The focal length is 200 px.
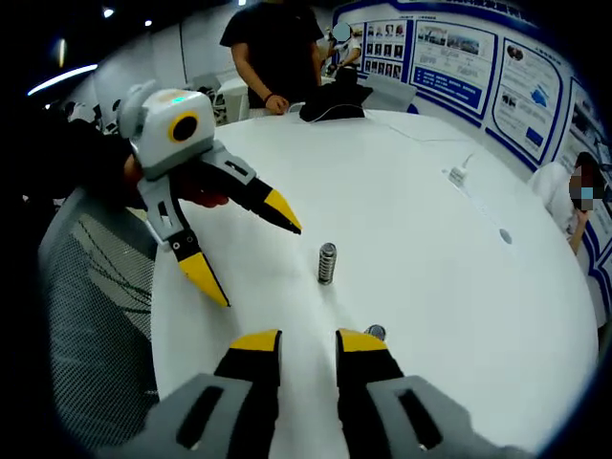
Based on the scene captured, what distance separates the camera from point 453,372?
0.442 feet

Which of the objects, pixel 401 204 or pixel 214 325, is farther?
pixel 401 204

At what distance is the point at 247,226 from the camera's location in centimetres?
26.5

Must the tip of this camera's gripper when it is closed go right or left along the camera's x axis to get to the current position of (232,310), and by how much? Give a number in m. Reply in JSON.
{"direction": "left", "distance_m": 0.084}

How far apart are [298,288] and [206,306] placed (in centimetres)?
10.5

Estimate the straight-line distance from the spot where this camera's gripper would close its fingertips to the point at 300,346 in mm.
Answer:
61

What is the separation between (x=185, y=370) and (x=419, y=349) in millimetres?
237

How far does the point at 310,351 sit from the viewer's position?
0.17 m

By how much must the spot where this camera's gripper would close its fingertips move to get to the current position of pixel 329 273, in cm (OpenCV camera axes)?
(1.6, -2.4, 7.3)

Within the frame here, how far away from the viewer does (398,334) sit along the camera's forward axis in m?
0.17

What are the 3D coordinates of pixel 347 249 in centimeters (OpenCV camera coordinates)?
(4.6, 1.6, 24.2)

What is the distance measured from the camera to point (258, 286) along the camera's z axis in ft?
0.68

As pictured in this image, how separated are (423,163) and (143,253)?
1.910ft

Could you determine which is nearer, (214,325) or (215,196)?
(214,325)

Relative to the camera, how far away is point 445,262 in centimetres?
22.6

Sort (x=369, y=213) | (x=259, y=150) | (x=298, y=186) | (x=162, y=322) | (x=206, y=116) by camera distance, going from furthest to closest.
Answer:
(x=259, y=150)
(x=298, y=186)
(x=369, y=213)
(x=162, y=322)
(x=206, y=116)

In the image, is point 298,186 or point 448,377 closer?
point 448,377

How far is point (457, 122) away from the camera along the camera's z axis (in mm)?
1480

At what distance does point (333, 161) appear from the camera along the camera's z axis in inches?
14.86

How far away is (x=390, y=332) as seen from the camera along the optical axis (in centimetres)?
17.4

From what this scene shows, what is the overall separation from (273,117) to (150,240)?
1.785 ft

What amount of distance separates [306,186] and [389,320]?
234 mm

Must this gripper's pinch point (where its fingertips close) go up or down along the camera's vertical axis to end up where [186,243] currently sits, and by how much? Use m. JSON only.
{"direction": "up", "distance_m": 0.056}

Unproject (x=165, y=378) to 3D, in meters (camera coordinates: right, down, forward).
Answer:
(-0.150, 0.149, 0.130)

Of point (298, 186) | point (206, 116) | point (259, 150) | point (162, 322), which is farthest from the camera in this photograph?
point (259, 150)

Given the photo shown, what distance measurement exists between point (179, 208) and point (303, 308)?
0.501 feet

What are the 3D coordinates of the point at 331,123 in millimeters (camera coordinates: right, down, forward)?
(65, -335, 535)
